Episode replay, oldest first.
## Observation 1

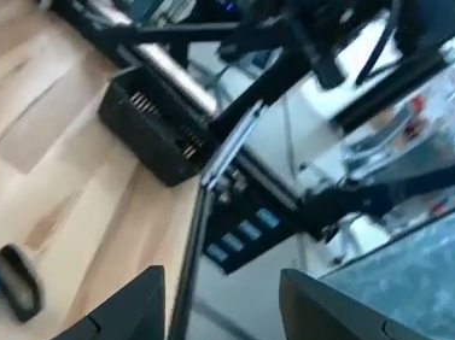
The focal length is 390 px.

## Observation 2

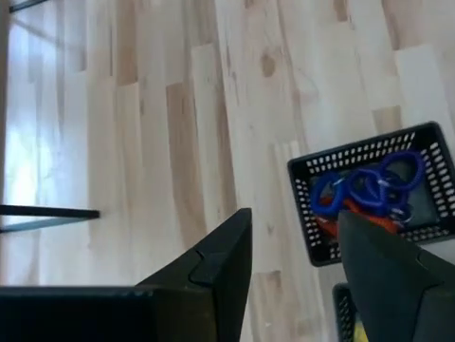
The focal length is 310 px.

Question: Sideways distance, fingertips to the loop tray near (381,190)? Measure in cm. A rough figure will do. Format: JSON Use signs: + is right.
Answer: {"right_cm": 11}

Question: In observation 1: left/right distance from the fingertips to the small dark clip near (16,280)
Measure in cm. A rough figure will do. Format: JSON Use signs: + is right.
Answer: {"right_cm": -13}

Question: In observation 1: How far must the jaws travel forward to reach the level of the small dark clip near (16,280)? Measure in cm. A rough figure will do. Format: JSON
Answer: {"answer_cm": 15}

